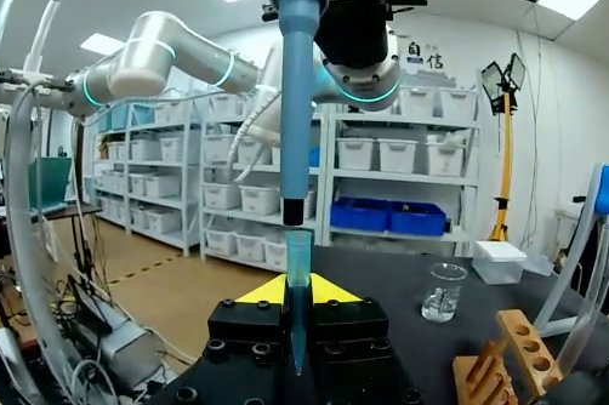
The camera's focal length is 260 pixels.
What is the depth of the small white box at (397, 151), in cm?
182.8
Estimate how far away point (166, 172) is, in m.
2.954
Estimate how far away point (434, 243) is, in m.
1.984
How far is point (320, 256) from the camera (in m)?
0.645
